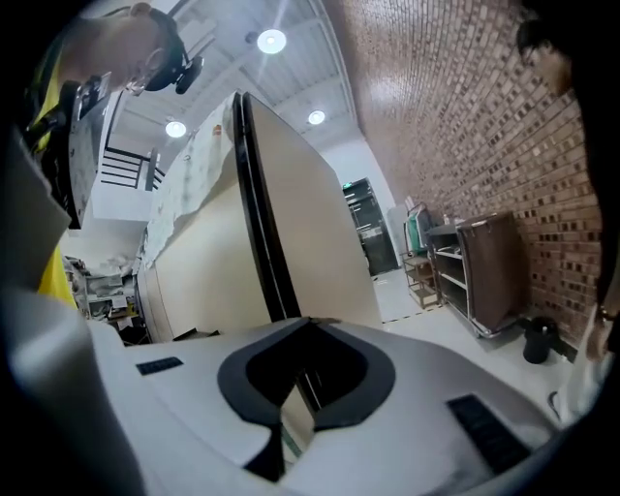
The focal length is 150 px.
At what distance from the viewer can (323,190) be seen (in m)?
0.680

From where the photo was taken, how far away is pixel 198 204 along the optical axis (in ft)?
1.201

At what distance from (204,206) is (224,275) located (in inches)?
8.37

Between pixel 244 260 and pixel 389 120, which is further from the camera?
pixel 389 120

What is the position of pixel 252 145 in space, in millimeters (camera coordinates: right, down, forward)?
(-156, -265, 333)

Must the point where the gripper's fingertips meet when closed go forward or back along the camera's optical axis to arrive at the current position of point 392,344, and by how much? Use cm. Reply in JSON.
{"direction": "back", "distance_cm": 4.3}

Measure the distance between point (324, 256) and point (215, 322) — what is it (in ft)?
1.291

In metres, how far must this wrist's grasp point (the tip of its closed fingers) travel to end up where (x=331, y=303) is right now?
0.351

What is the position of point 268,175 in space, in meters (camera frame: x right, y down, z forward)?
(-0.109, -0.179, 0.351)

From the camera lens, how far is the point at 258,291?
0.290m

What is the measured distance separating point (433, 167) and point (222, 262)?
2.612m

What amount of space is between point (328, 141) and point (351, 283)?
505.2 centimetres

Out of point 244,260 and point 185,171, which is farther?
point 185,171

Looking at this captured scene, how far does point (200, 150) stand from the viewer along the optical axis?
0.388 m

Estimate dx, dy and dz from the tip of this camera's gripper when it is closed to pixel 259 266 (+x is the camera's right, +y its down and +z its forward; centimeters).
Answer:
(-9.9, -0.8, 18.3)

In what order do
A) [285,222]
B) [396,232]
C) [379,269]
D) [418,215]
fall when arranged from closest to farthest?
[285,222], [418,215], [396,232], [379,269]

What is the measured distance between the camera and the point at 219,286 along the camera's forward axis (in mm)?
340

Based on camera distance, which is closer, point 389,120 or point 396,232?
point 389,120

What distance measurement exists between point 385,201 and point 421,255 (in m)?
2.099

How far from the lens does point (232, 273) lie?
0.318 m

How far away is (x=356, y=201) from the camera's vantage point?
155.06 inches

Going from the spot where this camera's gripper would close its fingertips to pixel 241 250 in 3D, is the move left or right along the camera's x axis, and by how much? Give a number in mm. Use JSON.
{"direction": "left", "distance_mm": 146}

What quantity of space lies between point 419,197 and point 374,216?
151.8cm

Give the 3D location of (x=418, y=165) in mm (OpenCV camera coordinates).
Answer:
(1793, -1342, 1958)

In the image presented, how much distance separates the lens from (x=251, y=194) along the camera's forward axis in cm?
31.4

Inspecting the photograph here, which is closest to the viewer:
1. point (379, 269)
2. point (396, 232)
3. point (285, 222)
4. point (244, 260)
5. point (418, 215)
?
point (244, 260)

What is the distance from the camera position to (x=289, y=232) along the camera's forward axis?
0.354 meters
